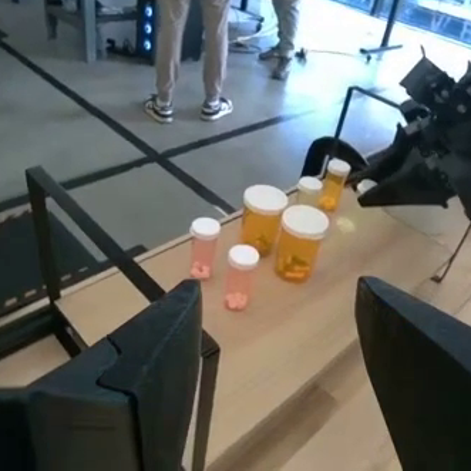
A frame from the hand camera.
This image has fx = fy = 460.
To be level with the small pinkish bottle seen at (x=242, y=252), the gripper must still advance 26.9 centimetres.
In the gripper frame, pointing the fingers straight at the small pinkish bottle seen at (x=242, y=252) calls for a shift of 0.6 centimetres left and 10.8 centimetres down.
